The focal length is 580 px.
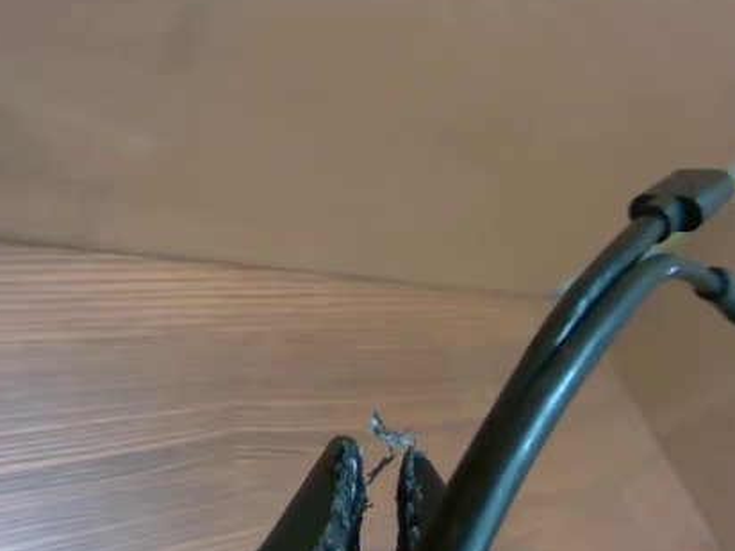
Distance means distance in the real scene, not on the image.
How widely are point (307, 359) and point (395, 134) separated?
0.669 feet

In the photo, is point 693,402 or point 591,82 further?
point 693,402

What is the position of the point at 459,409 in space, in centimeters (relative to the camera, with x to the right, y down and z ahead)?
(9.4, 13.6, 58.8)

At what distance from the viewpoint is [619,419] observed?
2.557ft

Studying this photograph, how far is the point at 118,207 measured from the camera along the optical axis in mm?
418

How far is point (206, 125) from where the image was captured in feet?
1.263

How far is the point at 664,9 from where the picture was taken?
17.14 inches

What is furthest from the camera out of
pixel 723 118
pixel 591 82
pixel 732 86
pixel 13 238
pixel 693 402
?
pixel 693 402

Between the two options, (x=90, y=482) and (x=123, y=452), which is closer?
(x=90, y=482)

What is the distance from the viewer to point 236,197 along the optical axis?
453mm

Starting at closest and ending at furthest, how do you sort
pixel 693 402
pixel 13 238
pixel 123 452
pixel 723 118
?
pixel 123 452 < pixel 13 238 < pixel 723 118 < pixel 693 402

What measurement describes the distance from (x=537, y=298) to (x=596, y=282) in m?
0.796

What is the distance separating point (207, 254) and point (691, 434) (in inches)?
27.27

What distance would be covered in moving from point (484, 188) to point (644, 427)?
48.4 centimetres

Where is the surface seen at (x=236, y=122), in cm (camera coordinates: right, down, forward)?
(-8.8, -10.3, 39.2)

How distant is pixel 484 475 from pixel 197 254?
17.90 inches

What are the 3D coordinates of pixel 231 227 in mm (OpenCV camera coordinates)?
(-112, -40, 481)

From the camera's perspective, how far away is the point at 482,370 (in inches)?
25.84

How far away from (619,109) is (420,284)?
283 millimetres

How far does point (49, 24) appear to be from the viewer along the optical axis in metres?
0.297

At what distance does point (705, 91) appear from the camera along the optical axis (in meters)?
0.552

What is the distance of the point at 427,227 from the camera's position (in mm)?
589

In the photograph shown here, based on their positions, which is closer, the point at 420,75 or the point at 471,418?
the point at 420,75
